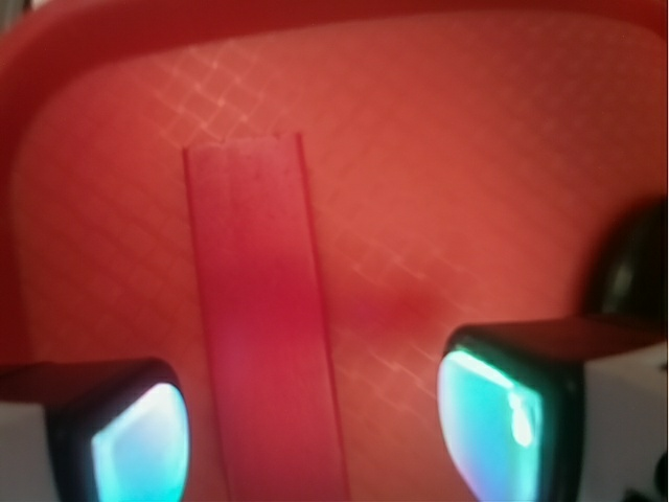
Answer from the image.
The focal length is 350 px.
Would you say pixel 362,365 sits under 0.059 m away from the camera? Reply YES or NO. NO
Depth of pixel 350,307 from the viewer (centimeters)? 9.5 cm
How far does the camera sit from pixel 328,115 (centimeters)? 9.7 cm
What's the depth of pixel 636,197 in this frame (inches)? 4.1 in
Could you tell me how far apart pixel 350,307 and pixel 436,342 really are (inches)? 1.0 in
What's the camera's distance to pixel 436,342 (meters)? 0.097 m
